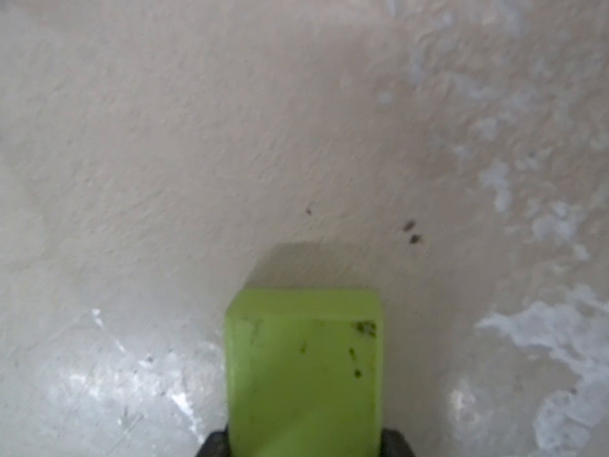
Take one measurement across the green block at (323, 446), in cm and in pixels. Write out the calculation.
Actual span ≈ 2.9 cm
Opposite edges: (230, 446), (379, 446)
Span in the image = 379 - 230 = 149 px
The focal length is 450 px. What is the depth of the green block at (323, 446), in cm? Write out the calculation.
Depth = focal length · actual span / span in the image = 450 · 2.9 / 149 = 8.8 cm
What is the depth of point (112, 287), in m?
0.101
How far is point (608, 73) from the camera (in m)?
0.086
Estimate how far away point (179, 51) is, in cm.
9.1
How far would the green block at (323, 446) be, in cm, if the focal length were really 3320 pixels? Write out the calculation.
Depth = focal length · actual span / span in the image = 3320 · 2.9 / 149 = 64.6 cm
